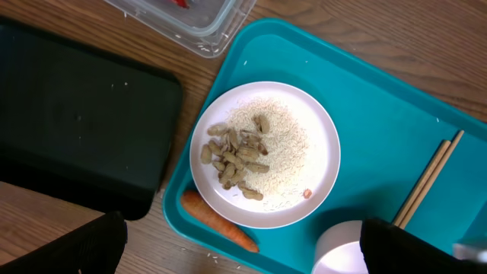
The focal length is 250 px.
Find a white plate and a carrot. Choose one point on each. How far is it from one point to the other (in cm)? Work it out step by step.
White plate: pixel (237, 208), depth ≈ 33.0 cm
Carrot: pixel (193, 204), depth ≈ 31.2 cm
Difference across the image ≈ 5.6 cm
Depth difference = 33.0 − 31.2 = 1.8 cm
Distance = √(difference across the image² + depth difference²) = √(5.6² + 1.8²) = 5.9 cm
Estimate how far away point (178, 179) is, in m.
0.32
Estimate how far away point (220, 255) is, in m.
0.35
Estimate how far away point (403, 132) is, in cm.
32.0
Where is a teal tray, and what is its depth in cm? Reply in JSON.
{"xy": [394, 122], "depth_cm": 31.8}
